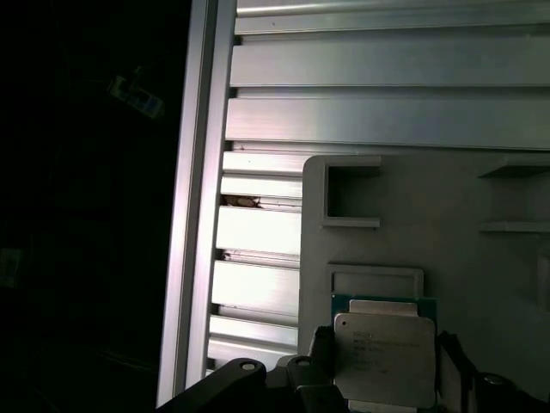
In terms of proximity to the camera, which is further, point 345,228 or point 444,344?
point 345,228

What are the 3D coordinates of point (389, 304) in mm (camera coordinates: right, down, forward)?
(46, 36, 135)

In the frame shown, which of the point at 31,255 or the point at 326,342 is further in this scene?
the point at 31,255

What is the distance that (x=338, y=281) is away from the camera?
206 mm

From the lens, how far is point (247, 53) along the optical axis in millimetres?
240

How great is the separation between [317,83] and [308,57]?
2.1cm

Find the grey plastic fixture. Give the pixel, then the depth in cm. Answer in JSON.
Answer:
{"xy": [430, 215], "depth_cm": 20.1}

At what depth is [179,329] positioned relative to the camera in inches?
9.26

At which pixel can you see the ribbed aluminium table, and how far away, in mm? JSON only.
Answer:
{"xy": [378, 112], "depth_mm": 220}

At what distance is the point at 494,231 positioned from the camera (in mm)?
190

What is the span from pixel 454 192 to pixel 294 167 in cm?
9.9

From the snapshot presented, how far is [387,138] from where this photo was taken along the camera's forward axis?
0.715 ft

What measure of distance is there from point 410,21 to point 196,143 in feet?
0.529

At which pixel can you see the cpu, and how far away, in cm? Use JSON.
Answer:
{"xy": [383, 358], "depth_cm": 12.4}

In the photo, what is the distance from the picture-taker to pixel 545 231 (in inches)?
6.93

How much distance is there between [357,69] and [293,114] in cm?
5.1

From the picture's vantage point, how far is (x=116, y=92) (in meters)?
1.263

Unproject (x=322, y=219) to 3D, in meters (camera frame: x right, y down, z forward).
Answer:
(0.029, 0.004, 0.202)

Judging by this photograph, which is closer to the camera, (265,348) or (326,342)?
(326,342)

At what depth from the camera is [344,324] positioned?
0.130m
